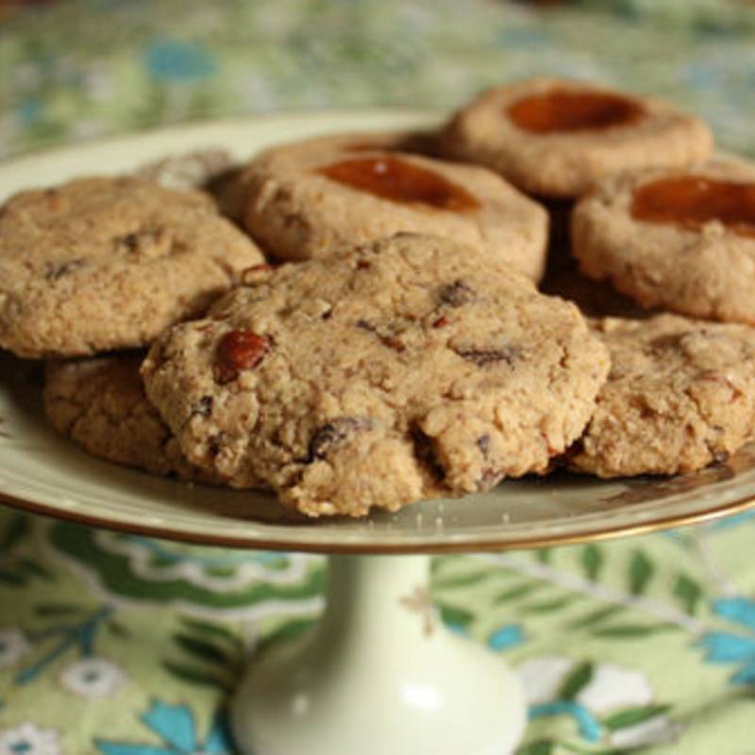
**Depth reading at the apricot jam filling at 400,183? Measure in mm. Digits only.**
337

